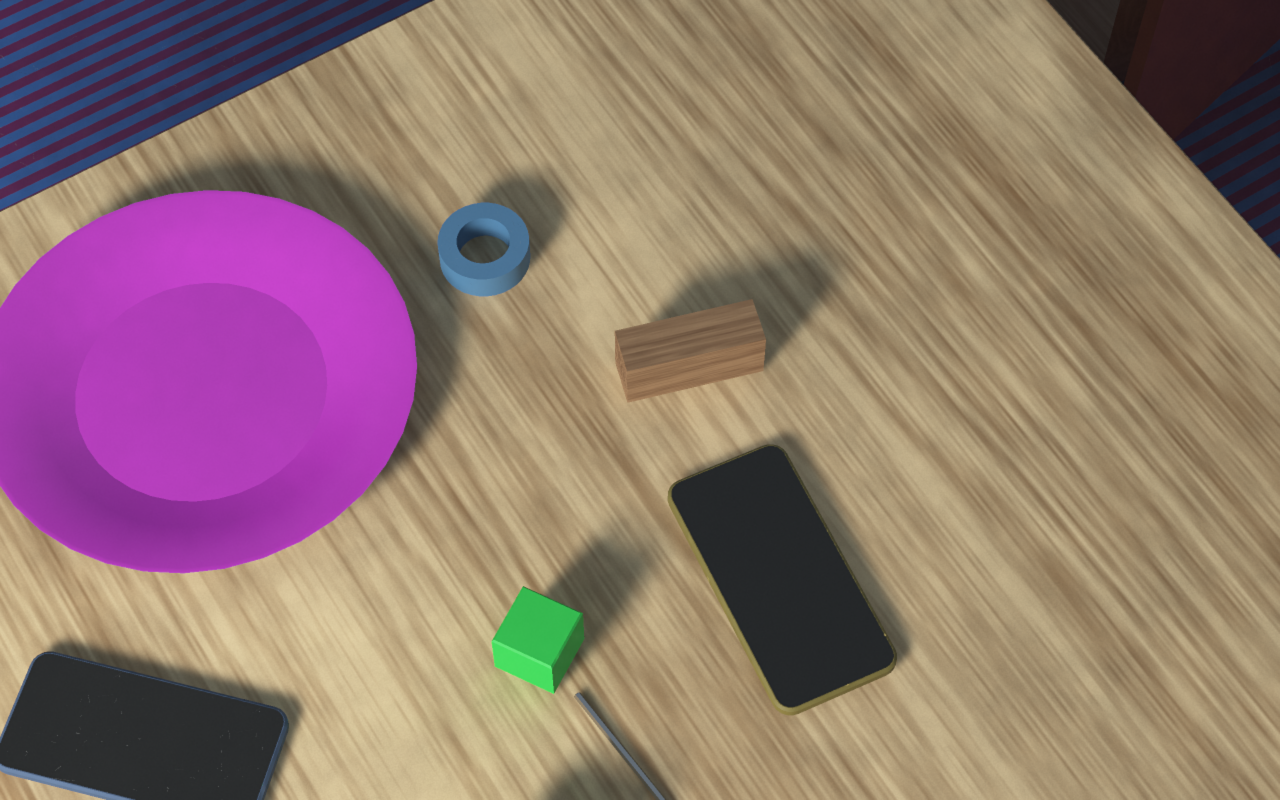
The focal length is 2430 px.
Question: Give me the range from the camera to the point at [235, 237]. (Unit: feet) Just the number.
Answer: 4.8

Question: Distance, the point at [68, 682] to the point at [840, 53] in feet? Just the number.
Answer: 2.0

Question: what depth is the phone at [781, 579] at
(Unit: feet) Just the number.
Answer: 4.4

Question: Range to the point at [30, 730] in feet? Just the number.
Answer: 4.3

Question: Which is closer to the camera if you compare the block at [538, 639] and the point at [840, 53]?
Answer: block at [538, 639]

